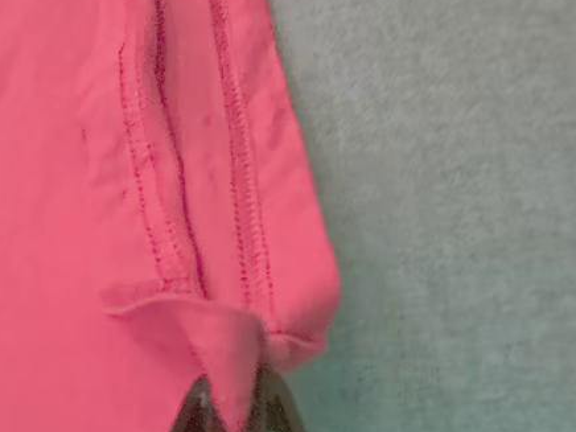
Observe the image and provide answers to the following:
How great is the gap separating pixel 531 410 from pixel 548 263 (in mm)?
33

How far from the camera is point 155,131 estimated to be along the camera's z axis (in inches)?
6.57

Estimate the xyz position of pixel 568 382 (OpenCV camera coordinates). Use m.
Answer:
(0.060, 0.035, 0.139)

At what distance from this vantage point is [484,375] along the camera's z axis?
14.2cm

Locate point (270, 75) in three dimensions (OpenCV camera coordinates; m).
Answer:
(-0.005, -0.035, 0.178)

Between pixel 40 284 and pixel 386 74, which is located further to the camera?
pixel 386 74

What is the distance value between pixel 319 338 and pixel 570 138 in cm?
7.6

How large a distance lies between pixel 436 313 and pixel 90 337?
8.0 centimetres

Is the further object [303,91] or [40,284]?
[303,91]

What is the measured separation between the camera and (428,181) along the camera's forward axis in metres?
0.163

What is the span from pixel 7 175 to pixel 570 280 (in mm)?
144

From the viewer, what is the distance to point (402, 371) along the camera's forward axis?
145mm

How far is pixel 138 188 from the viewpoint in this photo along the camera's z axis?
0.160 m

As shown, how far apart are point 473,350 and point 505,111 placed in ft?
0.196

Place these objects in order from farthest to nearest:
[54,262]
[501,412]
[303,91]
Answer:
[303,91], [54,262], [501,412]

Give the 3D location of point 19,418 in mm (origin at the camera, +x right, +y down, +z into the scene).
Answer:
(-62, 46, 141)

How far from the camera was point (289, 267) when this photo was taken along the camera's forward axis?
0.145 metres

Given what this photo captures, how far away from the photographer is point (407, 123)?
171 millimetres

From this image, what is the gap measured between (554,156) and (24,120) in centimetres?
13.8

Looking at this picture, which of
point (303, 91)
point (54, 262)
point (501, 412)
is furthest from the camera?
point (303, 91)

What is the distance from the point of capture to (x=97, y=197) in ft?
0.541

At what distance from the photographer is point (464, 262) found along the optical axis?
15.3 centimetres

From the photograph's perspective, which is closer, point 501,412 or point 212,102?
point 501,412
